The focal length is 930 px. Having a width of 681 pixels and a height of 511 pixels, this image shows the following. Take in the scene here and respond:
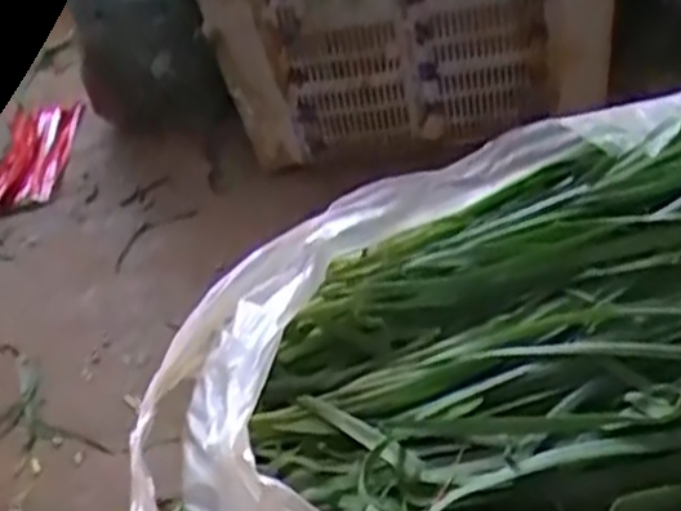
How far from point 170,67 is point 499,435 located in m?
1.106

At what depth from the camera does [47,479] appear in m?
1.093

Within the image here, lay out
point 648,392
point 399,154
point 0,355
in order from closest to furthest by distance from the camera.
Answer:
point 648,392, point 0,355, point 399,154

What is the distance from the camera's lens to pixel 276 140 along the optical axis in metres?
1.409

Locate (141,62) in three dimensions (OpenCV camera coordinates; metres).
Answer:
(-0.322, -0.312, 1.512)

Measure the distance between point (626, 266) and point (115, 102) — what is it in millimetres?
1204

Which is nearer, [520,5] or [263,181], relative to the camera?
[520,5]

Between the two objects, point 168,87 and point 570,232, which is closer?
point 570,232

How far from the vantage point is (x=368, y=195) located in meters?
0.637

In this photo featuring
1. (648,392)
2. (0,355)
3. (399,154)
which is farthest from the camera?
(399,154)

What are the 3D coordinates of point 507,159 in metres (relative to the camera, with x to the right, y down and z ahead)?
(0.122, -0.070, 0.673)

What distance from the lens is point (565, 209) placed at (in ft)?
1.940

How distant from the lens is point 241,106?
1386 mm

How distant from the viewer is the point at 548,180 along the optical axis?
0.675 m

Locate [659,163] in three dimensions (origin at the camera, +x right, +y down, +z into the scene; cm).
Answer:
(20.6, -5.9, 59.0)

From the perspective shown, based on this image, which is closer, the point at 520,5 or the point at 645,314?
the point at 645,314

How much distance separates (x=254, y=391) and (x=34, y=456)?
0.721 m

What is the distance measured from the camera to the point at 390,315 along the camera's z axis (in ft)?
1.952

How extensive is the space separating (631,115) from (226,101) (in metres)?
0.869

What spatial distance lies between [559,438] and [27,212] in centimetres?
124.4

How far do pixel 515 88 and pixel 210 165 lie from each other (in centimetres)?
51.9

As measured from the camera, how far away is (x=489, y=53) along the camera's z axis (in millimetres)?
1321

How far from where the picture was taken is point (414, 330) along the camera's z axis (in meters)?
0.592
